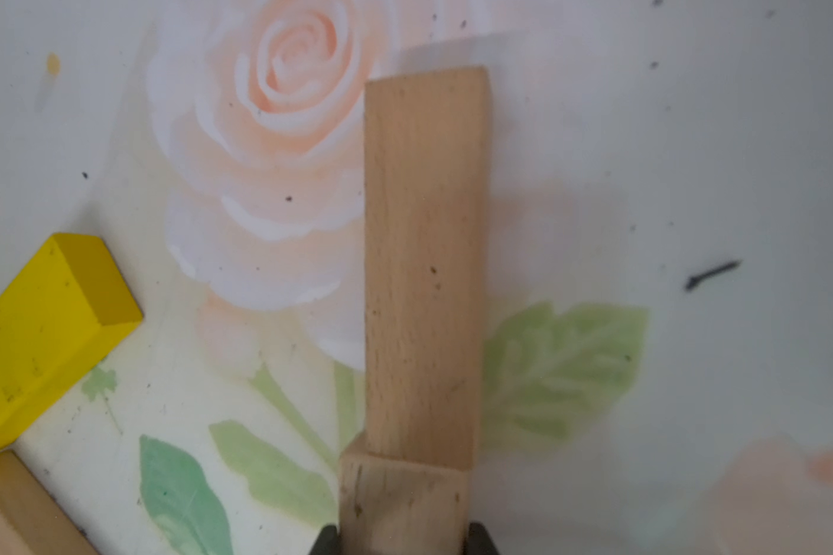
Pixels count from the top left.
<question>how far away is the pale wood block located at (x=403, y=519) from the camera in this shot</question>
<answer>9 cm.</answer>
